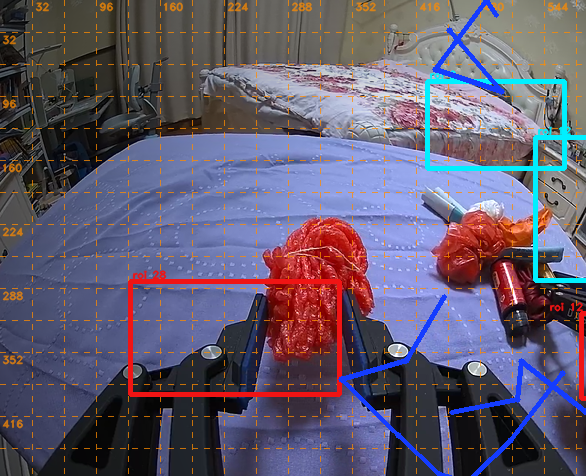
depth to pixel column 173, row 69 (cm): 199.9
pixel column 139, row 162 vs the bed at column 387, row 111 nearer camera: pixel column 139, row 162
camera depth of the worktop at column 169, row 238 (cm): 22.4
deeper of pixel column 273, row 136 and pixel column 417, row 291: pixel column 273, row 136
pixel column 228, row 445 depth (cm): 10.6
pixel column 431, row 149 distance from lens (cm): 64.8
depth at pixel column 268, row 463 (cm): 9.9
